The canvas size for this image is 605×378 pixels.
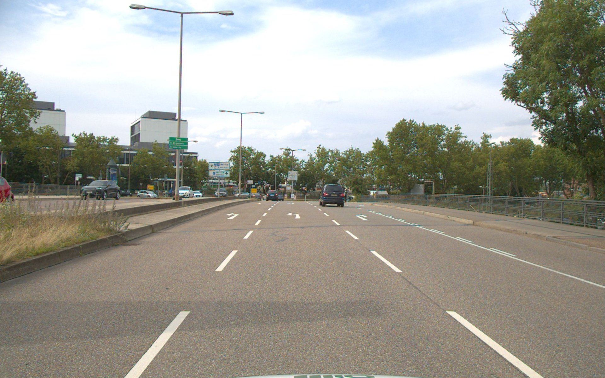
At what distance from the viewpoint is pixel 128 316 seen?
6.13 metres

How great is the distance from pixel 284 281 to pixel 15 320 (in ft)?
12.8

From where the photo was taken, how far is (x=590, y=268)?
1081 centimetres

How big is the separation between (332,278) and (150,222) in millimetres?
10506

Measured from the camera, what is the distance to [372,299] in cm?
707

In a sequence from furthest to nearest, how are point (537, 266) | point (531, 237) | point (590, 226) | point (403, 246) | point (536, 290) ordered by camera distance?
point (590, 226) → point (531, 237) → point (403, 246) → point (537, 266) → point (536, 290)

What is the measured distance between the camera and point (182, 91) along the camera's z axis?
1113 inches

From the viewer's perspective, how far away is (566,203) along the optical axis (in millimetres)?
22198

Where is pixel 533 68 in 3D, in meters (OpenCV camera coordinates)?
(9.30, -4.58, 20.88)

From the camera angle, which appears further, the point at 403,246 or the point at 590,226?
the point at 590,226

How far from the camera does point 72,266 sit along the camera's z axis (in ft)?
32.2

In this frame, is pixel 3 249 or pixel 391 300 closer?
pixel 391 300

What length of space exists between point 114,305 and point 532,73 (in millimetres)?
17413

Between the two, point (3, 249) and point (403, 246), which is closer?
point (3, 249)

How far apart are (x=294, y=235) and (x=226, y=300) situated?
359 inches

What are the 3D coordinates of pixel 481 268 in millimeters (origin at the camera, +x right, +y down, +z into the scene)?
(3457, 1570, 10088)

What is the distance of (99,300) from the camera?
7.03 m

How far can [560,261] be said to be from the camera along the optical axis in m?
11.8

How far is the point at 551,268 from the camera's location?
10.5m

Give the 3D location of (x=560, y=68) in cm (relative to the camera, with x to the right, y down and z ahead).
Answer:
(1061, -468, 2136)

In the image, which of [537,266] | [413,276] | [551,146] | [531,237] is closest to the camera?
[413,276]

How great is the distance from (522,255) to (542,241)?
426 cm

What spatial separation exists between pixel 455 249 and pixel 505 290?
536 centimetres
